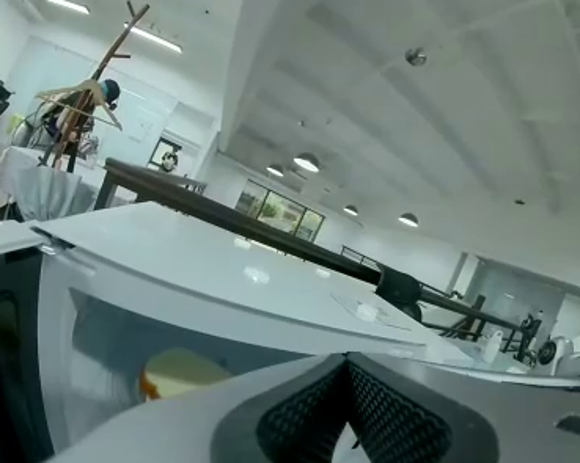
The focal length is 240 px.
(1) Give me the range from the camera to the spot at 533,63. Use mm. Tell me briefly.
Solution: In this image, the depth of the spot at 533,63 is roughly 1330 mm.
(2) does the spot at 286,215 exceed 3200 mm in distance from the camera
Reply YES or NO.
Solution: YES
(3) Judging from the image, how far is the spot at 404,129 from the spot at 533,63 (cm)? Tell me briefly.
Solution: The straight-line distance between the spot at 404,129 and the spot at 533,63 is 226.1 cm.
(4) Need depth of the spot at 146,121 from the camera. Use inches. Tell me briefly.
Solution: The spot at 146,121 appears at a camera distance of 160.4 in.
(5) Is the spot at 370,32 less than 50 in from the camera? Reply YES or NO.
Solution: NO
